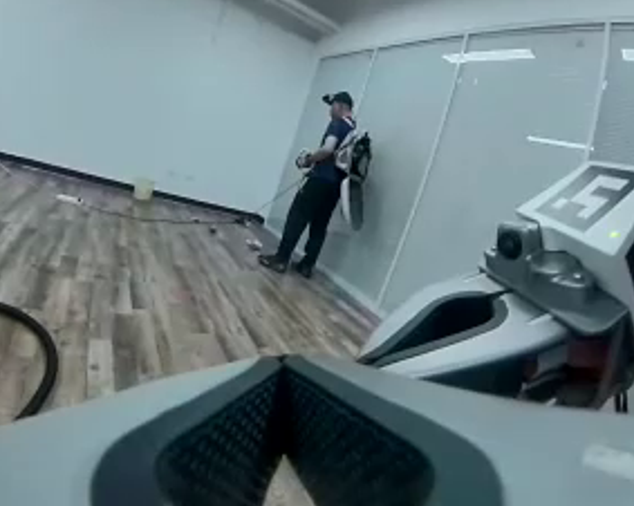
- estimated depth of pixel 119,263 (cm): 187.5
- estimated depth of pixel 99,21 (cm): 259.1
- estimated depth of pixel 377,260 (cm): 288.8
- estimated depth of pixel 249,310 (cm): 203.4
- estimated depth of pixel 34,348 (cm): 97.5
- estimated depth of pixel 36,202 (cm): 210.2
